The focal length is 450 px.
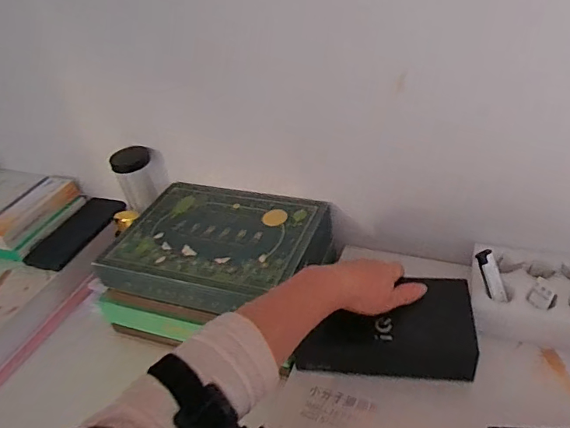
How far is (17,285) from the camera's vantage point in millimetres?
658

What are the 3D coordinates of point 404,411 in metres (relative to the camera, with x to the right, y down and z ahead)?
(0.118, 0.191, 0.436)

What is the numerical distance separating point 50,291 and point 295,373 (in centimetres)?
37.7

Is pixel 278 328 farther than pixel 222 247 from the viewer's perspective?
No

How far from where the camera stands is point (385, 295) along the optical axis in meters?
0.432

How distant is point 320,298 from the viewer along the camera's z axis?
402 millimetres

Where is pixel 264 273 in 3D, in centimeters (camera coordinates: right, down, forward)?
(-2.1, 6.5, 50.5)

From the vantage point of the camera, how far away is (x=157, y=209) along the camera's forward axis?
0.620 metres

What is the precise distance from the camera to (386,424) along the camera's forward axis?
0.437 metres

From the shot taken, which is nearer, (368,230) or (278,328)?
(278,328)

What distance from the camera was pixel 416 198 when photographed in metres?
0.541

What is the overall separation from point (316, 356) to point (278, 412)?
0.214 feet

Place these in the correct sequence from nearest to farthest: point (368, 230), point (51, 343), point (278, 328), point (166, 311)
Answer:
1. point (278, 328)
2. point (166, 311)
3. point (368, 230)
4. point (51, 343)

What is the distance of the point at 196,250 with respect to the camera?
1.804ft

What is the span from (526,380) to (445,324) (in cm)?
9.5

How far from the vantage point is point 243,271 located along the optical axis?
0.509 metres

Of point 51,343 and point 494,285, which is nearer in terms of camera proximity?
point 494,285

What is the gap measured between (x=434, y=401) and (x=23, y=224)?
615mm

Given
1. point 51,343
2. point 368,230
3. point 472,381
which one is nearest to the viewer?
point 472,381

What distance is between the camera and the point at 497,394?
1.407 ft

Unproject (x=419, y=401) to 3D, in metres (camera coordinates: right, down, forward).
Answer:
(0.133, 0.182, 0.436)

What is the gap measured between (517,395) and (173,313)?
0.364m

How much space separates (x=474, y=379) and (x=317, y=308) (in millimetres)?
181
